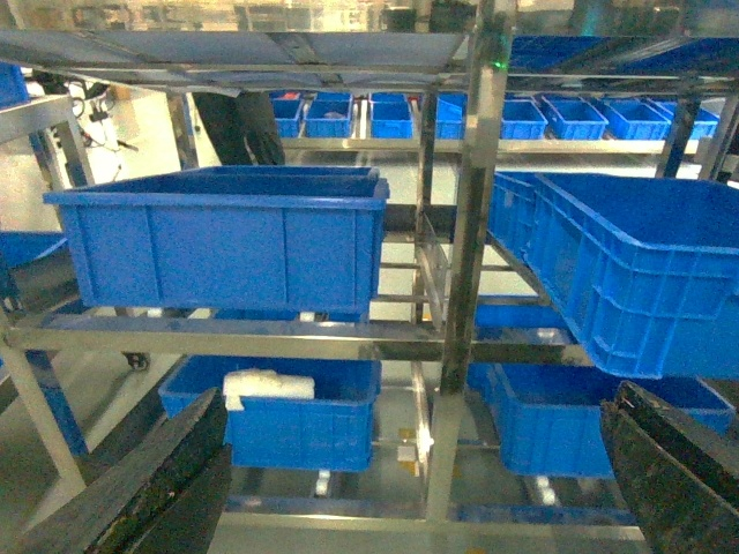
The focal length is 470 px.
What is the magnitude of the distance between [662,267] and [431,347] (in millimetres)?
297

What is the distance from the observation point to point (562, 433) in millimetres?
901

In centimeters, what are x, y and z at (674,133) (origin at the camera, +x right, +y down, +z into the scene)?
(74.5, -39.9, 118.0)

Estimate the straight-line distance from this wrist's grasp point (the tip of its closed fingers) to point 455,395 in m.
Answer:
0.63

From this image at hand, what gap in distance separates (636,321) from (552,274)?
240 mm

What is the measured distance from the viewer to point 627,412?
9.3 centimetres

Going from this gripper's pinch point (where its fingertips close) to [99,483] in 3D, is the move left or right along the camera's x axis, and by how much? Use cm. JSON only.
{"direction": "left", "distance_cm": 5.3}

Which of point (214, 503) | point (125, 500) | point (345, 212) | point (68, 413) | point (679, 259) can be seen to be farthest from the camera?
point (68, 413)

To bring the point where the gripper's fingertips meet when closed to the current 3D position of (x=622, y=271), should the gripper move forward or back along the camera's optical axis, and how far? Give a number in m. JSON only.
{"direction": "forward", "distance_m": 0.412}

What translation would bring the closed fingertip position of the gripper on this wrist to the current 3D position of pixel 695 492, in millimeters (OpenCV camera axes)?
(41, 9, -27)

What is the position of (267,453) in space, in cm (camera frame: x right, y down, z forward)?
(-22.8, 32.8, 93.5)

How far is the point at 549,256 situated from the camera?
30.24 inches

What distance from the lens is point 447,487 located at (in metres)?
0.81

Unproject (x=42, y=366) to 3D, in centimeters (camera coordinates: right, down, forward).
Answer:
(-53.7, 12.2, 73.6)

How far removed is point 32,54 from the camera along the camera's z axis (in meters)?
0.64

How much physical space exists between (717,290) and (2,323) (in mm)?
903

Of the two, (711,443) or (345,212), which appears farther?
(345,212)

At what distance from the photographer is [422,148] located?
1223 millimetres

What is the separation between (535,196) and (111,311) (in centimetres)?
74.8

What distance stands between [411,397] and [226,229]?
896 mm

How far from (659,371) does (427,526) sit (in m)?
0.53

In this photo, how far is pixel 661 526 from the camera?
3.28 inches

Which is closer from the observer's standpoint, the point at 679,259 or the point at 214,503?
the point at 214,503

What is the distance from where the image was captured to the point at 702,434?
8.5cm

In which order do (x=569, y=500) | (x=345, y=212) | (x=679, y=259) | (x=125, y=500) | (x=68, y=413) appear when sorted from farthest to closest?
(x=569, y=500) > (x=68, y=413) > (x=345, y=212) > (x=679, y=259) > (x=125, y=500)

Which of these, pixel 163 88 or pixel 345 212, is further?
pixel 163 88

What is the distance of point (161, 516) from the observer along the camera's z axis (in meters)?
0.08
